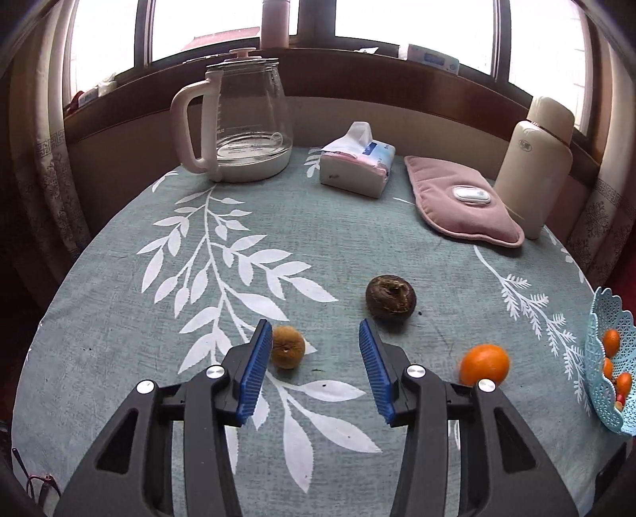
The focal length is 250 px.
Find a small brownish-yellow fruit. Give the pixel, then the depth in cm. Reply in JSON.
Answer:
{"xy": [287, 346], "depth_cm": 14.5}

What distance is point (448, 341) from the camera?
0.171 metres

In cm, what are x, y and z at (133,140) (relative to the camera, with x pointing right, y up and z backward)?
(-50.1, 33.6, -47.0)

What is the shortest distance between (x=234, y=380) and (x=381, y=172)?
29.8cm

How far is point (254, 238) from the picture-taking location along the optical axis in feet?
0.798

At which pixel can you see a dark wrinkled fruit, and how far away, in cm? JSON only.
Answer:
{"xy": [390, 296], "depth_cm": 17.8}

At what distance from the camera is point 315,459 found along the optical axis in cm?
11.0

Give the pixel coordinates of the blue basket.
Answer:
[600,350]

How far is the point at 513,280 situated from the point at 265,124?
0.401m

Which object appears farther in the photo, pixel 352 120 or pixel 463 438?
pixel 352 120

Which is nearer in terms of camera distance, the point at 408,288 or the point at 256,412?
the point at 256,412

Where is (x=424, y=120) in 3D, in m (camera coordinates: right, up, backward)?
(0.245, 0.319, -0.443)

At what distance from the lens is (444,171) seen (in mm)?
336

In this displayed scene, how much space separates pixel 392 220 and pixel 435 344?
0.155 m

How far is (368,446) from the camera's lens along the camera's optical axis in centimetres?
11.6

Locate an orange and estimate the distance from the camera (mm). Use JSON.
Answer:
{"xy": [485, 364], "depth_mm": 127}

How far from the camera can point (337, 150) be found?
0.317 m

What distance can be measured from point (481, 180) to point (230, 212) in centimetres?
37.9

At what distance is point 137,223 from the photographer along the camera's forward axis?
0.806ft

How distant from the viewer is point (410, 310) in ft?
0.575

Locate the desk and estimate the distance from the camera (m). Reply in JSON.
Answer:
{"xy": [358, 239], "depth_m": 0.250}
